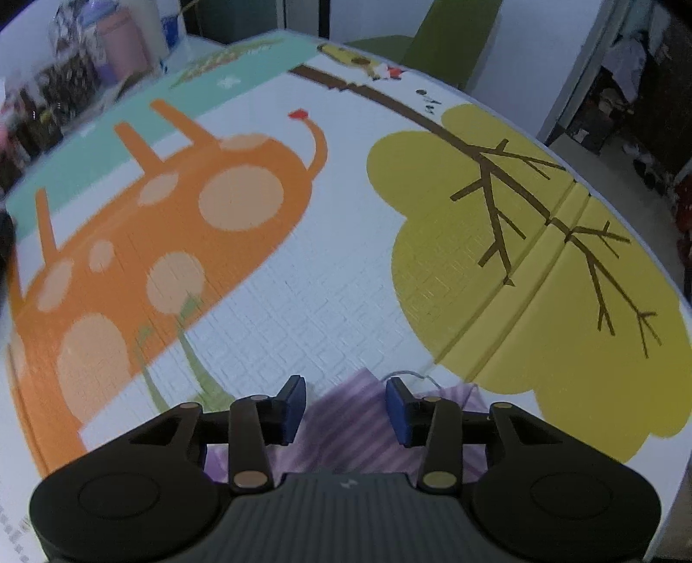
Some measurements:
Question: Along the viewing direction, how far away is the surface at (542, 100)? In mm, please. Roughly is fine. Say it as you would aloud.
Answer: Nine hundred forty-two millimetres.

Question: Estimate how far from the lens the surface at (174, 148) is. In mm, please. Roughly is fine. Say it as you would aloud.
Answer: Two hundred eighty-six millimetres.

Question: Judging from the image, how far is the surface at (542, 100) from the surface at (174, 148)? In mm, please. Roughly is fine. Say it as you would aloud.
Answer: One thousand three hundred forty-eight millimetres.

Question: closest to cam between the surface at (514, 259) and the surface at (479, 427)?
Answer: The surface at (479, 427).

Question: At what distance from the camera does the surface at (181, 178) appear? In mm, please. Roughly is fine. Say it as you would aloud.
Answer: Two hundred fifty-four millimetres.

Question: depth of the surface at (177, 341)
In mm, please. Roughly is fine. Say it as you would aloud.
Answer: One hundred ninety-one millimetres.

